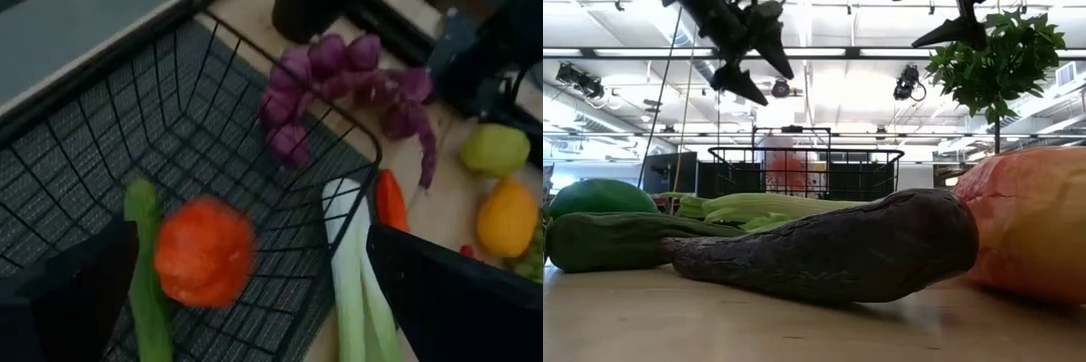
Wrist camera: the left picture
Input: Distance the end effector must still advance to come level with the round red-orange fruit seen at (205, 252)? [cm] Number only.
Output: 8.5
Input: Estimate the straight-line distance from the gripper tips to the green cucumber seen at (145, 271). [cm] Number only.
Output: 19.8
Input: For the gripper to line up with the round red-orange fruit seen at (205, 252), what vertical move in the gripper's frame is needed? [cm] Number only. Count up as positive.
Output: -5.7
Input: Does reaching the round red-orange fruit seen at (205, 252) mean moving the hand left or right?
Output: left
